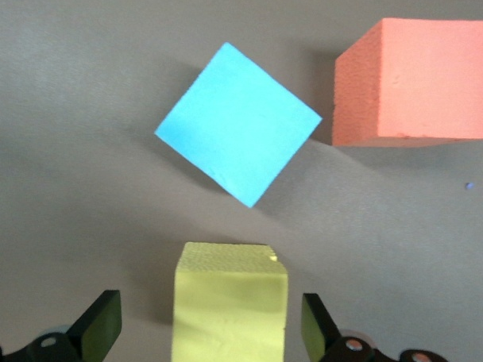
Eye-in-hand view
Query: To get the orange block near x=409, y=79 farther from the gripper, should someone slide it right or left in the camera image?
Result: Right
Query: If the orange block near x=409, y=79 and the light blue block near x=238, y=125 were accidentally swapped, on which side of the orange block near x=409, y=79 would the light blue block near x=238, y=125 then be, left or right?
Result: Right
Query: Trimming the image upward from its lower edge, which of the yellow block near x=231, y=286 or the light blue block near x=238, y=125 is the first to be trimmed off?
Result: The yellow block
